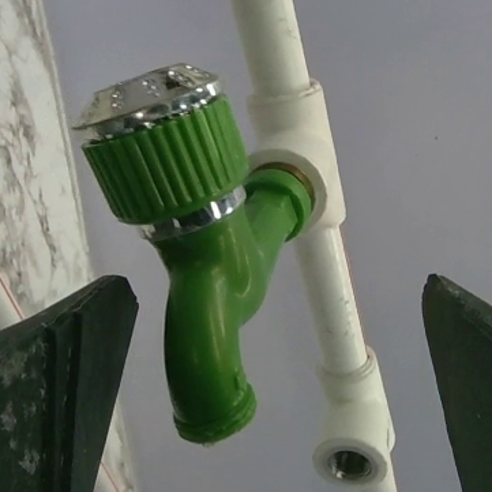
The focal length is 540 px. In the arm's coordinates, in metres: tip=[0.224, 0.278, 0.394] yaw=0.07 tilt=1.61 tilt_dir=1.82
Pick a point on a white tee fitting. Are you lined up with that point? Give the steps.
White tee fitting: at (350, 457)
Spot straight below the gripper: (262, 279)
Gap right in the image ≈ 0.165 m
Gap up in the image ≈ 0.027 m (measured parallel to the ground, though from here the point appears below the landing spot)
Image right, in the arm's axes = (cos(yaw), sin(yaw)) = (cos(0.07), sin(0.07)) = (0.998, 0.070)
Image up, in the arm's axes = (-sin(yaw), cos(yaw)) = (-0.070, 0.998)
Move = gap right · image right + gap up · image up = 0.165 · (0.998, 0.070) + 0.027 · (-0.070, 0.998) = (0.163, 0.038) m
New position = tip + move = (0.224, 0.278) + (0.163, 0.038) = (0.387, 0.316) m
Distance to move = √(0.163² + 0.038²) = 0.167 m
Lined up (within 0.02 m)? 0.167 ≥ 0.02, so no
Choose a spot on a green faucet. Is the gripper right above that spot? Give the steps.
Green faucet: at (162, 146)
Spot straight below the gripper: (262, 279)
Gap right in the image ≈ -0.050 m
Gap up in the image ≈ -0.003 m
Image right, in the arm's axes = (cos(yaw), sin(yaw)) = (cos(0.07), sin(0.07)) = (0.998, 0.070)
Image up, in the arm's axes = (-sin(yaw), cos(yaw)) = (-0.070, 0.998)
Move = gap right · image right + gap up · image up = -0.050 · (0.998, 0.070) + (-0.003) · (-0.070, 0.998) = (-0.050, -0.006) m
New position = tip + move = (0.224, 0.278) + (-0.050, -0.006) = (0.174, 0.272) m
Distance to move = √((-0.050)² + (-0.006)²) = 0.050 m
Lined up (within 0.02 m)? 0.050 ≥ 0.02, so no
